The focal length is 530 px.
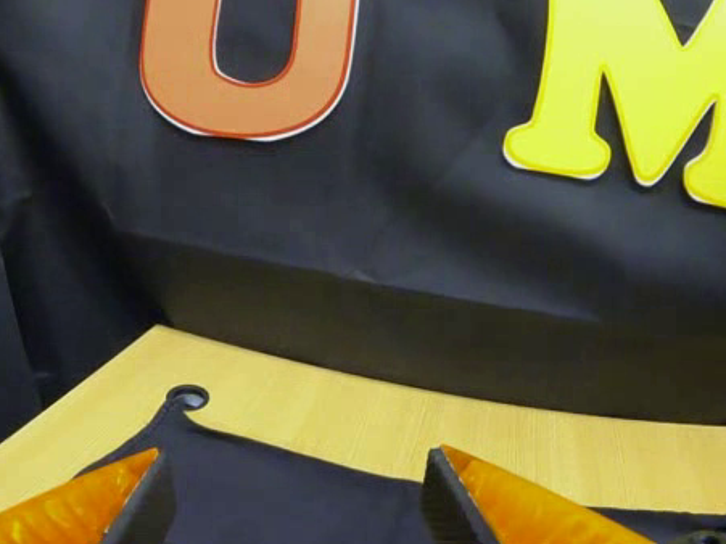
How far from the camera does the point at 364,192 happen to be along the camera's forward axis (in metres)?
0.575

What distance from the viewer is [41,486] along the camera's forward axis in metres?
0.424

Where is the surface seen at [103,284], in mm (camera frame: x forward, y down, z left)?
(744, 25, 410)

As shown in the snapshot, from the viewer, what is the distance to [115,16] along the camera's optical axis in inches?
21.94

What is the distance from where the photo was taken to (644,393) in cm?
60.5

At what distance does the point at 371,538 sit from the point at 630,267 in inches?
16.81

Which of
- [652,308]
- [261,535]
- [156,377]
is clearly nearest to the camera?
[261,535]

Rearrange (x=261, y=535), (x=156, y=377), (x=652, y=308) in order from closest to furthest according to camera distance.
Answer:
(x=261, y=535), (x=652, y=308), (x=156, y=377)

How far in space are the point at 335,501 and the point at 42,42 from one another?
77.5 centimetres

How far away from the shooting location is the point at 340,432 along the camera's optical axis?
0.606m

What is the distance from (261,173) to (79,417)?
0.412 m

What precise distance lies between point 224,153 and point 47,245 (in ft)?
1.207

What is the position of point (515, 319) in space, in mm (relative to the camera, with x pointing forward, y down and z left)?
(586, 64, -181)

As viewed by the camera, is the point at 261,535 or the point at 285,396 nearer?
the point at 261,535

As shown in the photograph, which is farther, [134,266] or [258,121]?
[134,266]

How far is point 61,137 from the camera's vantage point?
0.613 metres

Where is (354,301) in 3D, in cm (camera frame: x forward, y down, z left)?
(62.8, 4.2, 0.9)

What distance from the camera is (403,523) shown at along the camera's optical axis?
18.89 inches

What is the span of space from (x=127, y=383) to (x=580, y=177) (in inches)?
24.68

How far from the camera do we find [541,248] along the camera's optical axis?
0.544 metres

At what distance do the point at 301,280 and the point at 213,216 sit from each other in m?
0.145

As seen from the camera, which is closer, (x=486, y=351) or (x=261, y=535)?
(x=261, y=535)

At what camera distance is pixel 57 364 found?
2.541 ft
